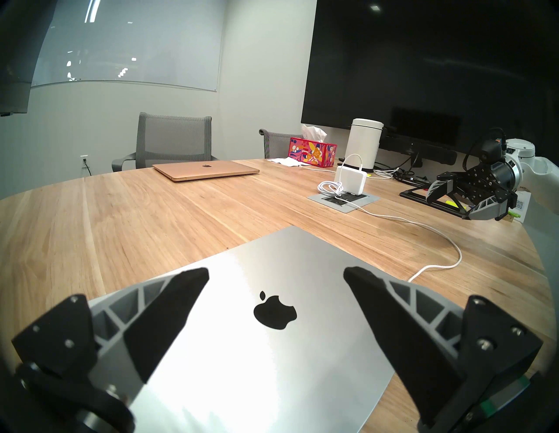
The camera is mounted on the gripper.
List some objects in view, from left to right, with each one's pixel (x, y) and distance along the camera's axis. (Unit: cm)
- gray mesh chair: [160, 139]; 122.4 cm
- rose gold laptop: [178, 172]; 60.3 cm
- gray mesh chair: [276, 145]; 117.8 cm
- silver laptop: [276, 339]; 16.9 cm
- white paper: [288, 161]; 104.6 cm
- white paper: [313, 133]; 107.1 cm
- red tissue box: [319, 154]; 103.0 cm
- white charging cable: [329, 188]; 70.0 cm
- white power adapter: [352, 180]; 64.3 cm
- white cylindrical canister: [364, 135]; 92.8 cm

